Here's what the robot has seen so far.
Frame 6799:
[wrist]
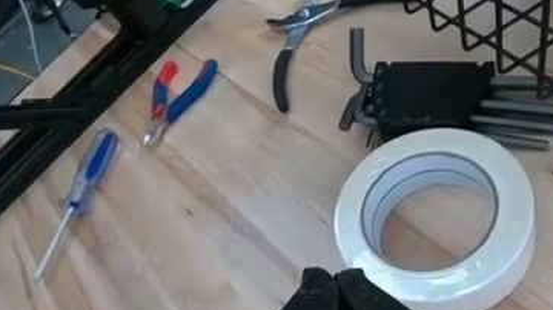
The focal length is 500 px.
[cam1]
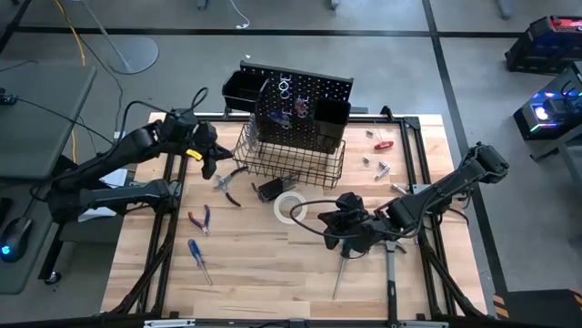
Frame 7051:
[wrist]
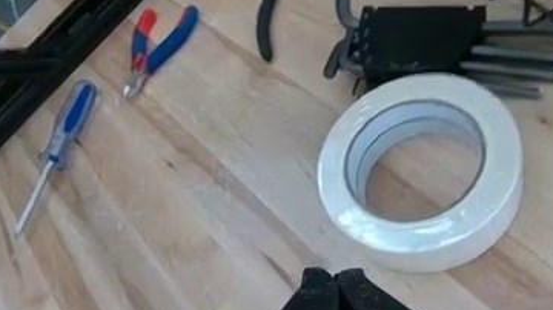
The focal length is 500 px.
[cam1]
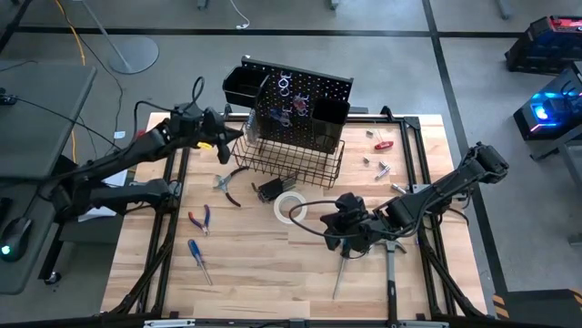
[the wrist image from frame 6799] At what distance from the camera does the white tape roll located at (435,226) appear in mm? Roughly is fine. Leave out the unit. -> 321
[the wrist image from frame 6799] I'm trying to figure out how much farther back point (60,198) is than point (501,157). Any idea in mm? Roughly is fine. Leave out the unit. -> 238
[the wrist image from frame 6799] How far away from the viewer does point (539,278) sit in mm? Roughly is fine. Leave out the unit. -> 274
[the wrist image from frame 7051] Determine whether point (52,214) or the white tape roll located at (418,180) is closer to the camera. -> white tape roll located at (418,180)
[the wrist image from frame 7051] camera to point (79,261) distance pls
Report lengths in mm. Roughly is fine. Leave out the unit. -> 413
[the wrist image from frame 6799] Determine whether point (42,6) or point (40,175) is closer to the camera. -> point (40,175)
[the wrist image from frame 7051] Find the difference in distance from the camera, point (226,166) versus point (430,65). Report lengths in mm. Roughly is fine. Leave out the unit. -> 71
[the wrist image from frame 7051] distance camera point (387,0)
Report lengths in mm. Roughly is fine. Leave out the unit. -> 408
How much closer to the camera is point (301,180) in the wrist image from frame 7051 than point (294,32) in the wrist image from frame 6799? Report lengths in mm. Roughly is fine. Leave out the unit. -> 138
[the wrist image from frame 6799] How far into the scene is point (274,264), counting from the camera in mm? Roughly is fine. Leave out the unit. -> 359
